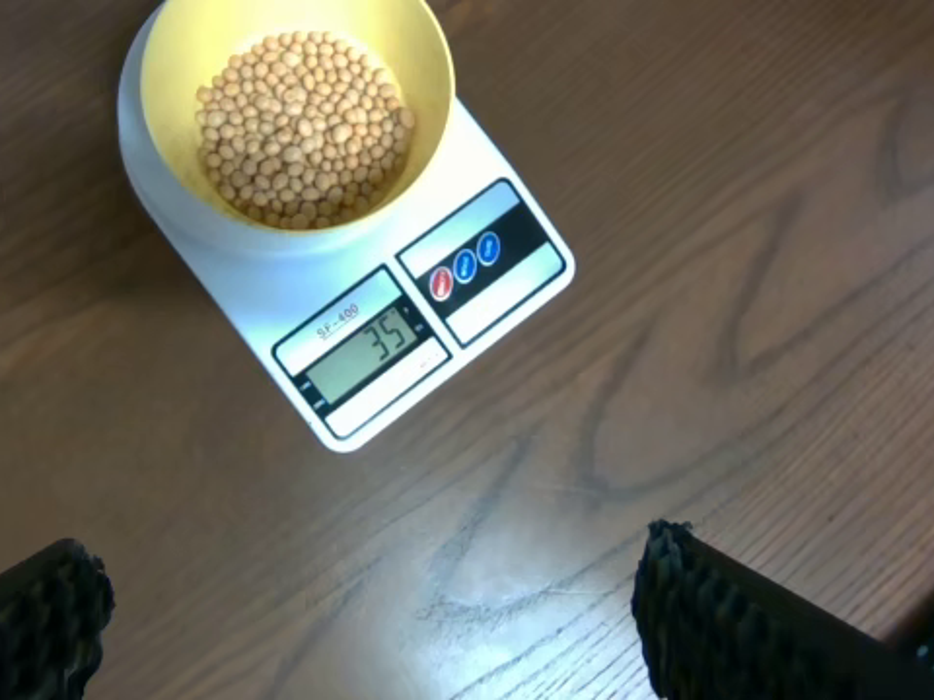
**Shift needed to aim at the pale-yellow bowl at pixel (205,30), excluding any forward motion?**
6.9 centimeters to the left and 7.7 centimeters up

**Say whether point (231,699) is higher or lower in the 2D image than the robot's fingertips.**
lower

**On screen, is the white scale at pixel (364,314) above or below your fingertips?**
above

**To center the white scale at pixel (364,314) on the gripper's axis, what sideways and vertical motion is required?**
0.4 centimeters to the left and 4.2 centimeters down

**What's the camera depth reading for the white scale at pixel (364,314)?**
around 29.6 centimeters

